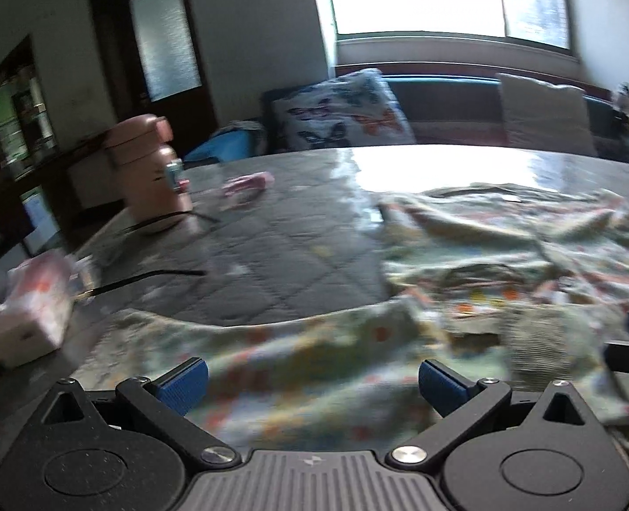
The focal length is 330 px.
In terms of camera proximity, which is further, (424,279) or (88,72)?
(88,72)

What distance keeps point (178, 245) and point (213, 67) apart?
6.321 feet

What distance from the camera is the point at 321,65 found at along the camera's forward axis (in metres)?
1.720

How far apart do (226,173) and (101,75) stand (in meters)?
2.339

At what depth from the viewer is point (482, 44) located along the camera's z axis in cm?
186.7

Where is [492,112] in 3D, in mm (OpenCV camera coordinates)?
(989, -820, 1514)

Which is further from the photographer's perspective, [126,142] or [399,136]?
[399,136]

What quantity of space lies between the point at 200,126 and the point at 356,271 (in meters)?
2.225

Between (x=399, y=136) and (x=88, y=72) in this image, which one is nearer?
(x=399, y=136)

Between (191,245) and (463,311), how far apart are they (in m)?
0.280

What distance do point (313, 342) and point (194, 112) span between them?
91.31 inches

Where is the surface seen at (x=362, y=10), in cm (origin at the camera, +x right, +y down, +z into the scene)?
(37.3, -194.4, 202.8)

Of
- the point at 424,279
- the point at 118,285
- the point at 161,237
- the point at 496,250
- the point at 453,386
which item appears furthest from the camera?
the point at 161,237

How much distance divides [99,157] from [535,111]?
3.072 m

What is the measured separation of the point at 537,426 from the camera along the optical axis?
0.190 ft

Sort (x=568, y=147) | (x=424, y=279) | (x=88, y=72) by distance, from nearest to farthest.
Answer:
(x=424, y=279) → (x=568, y=147) → (x=88, y=72)

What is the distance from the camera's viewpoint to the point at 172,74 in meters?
2.098

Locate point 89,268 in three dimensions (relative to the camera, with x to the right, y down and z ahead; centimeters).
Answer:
(-26.6, 1.0, 32.3)

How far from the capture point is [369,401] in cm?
16.2

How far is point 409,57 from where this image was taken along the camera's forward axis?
2.043m

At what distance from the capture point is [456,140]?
159.6cm

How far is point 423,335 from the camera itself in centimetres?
18.1

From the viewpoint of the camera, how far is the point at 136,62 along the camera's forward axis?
6.509 ft
